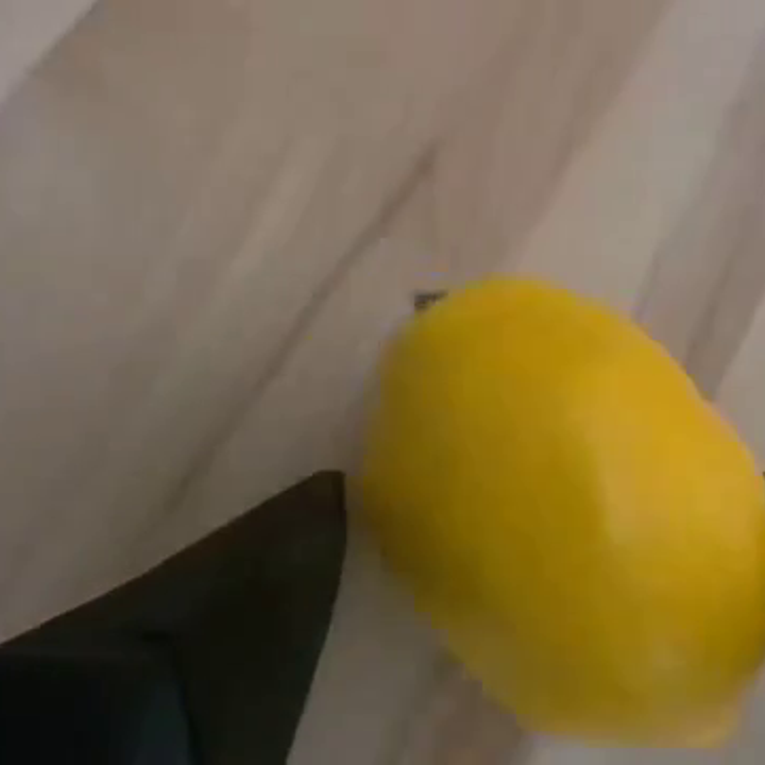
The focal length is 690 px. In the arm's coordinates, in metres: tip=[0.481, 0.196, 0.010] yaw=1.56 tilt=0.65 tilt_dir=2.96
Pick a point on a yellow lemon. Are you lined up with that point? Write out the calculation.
Yellow lemon: at (570, 511)
Where the gripper would land if lowered straight down: (552, 504)
Gap right in the image ≈ -0.005 m (as if seen from straight overhead; perspective puts the point's pixel right of the landing spot)
Gap up in the image ≈ -0.004 m
Image right, in the arm's axes = (cos(yaw), sin(yaw)) = (cos(1.56), sin(1.56)) = (0.011, 1.000)
Image up, in the arm's axes = (-sin(yaw), cos(yaw)) = (-1.000, 0.011)
Move = gap right * image right + gap up * image up = -0.005 * (0.011, 1.000) + (-0.004) * (-1.000, 0.011) = (0.004, -0.005) m
Goal = tip + move = (0.481, 0.196) + (0.004, -0.005) = (0.485, 0.191) m
Distance to move = sqrt(0.004^2 + (-0.005)^2) = 0.006 m
Lined up (within 0.02 m)? 0.006 < 0.02, so yes
